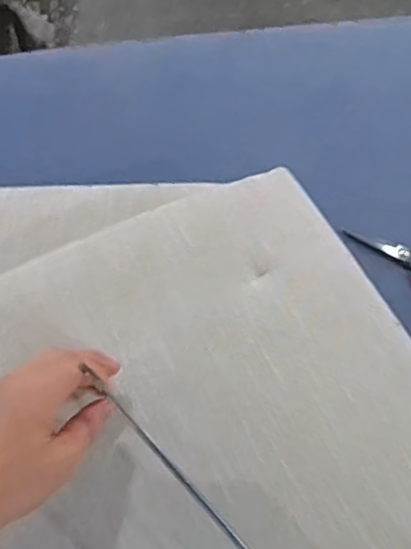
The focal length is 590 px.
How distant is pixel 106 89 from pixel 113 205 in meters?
0.374

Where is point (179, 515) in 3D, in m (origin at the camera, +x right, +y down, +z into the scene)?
(-0.021, 0.185, 0.459)

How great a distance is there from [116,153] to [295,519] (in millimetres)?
640

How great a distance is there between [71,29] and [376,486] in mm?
2041

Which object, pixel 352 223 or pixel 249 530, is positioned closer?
pixel 249 530

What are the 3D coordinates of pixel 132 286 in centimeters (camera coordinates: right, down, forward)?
(-6.8, 1.1, 53.9)

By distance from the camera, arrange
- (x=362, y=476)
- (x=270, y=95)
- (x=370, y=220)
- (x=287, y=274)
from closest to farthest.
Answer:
1. (x=362, y=476)
2. (x=287, y=274)
3. (x=370, y=220)
4. (x=270, y=95)

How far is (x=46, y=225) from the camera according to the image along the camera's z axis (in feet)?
2.130

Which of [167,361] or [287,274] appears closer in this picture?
[167,361]

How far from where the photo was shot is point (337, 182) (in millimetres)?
900

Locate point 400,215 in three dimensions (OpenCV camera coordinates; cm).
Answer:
(27.1, -8.4, 85.0)

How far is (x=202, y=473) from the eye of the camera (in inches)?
18.75

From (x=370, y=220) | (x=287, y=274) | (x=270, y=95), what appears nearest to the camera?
(x=287, y=274)

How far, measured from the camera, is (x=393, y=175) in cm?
87.3

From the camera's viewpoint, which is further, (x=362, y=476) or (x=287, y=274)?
(x=287, y=274)

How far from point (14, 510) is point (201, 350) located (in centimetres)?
20.7

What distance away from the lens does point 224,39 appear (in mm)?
995

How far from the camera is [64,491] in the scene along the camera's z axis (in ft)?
1.531

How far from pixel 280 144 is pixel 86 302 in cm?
51.5

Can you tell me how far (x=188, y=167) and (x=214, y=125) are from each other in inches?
3.31

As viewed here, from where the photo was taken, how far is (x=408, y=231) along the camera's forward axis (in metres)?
0.834

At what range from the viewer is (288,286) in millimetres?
564

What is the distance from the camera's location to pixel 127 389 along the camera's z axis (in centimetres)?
49.9
